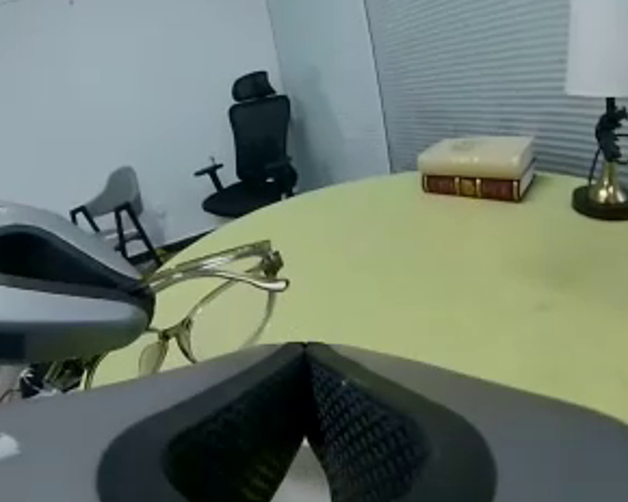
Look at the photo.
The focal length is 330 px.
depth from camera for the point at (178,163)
88.7 in
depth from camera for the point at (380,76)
49.3 in
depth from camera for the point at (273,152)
83.2 in
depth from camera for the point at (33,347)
4.6 in
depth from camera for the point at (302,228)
27.1 in
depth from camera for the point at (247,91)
80.1 in
